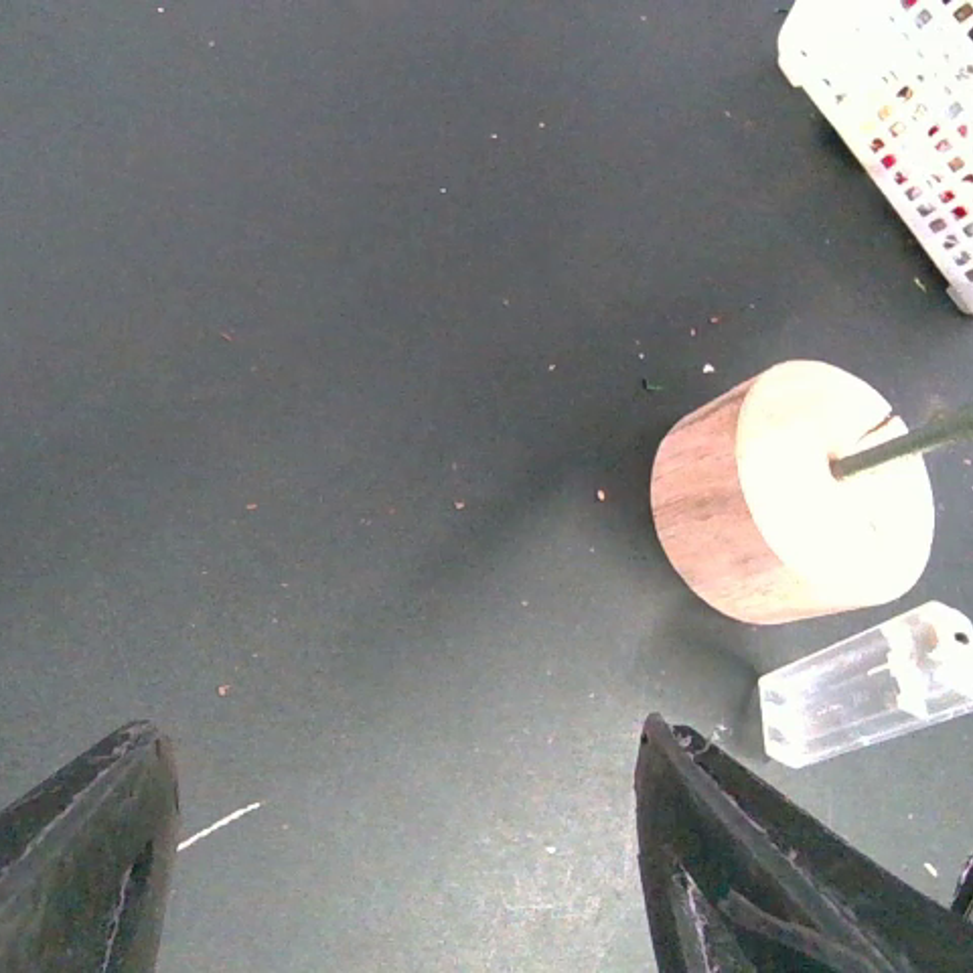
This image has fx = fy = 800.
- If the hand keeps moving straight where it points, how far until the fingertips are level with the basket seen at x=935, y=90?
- The approach depth from the fingertips to the basket seen at x=935, y=90 is about 13.8 in.
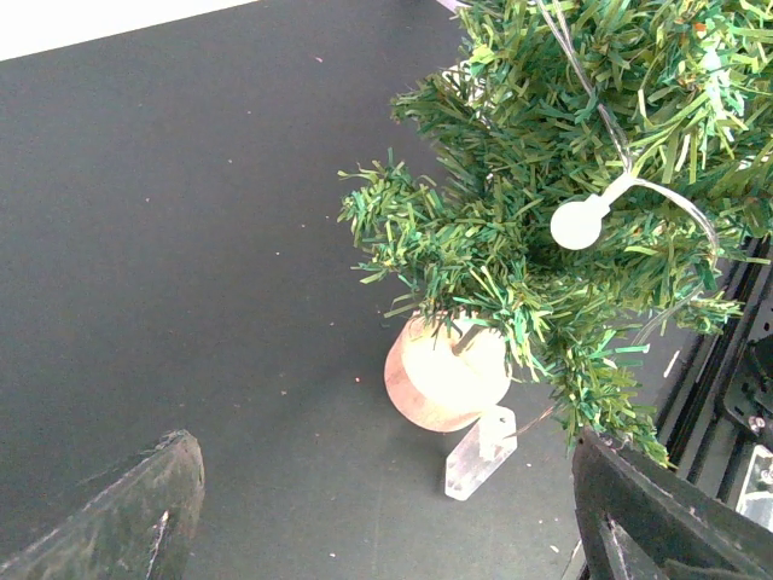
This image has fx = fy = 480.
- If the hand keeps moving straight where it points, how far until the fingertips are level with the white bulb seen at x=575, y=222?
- The approach depth from the fingertips to the white bulb seen at x=575, y=222 is about 3.0 in.
